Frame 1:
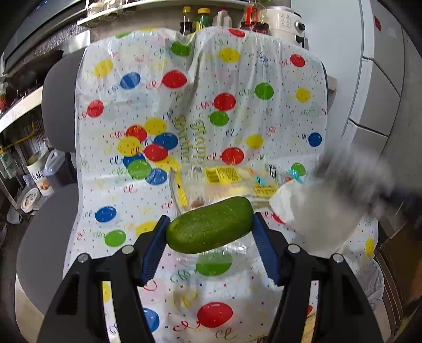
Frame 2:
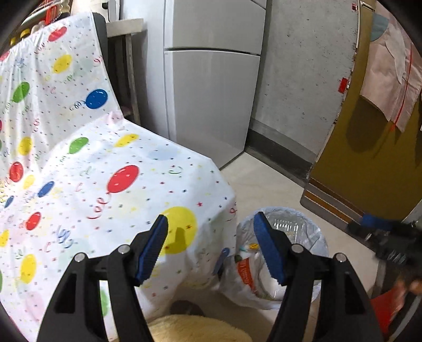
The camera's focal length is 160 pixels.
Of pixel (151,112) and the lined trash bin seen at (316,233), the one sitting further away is pixel (151,112).
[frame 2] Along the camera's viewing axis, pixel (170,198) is 16.8 cm out.
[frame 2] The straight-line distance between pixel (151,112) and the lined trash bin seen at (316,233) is 67.7 cm.
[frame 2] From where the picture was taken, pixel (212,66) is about 44.6 cm away.
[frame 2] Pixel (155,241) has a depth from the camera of 8.8 cm.
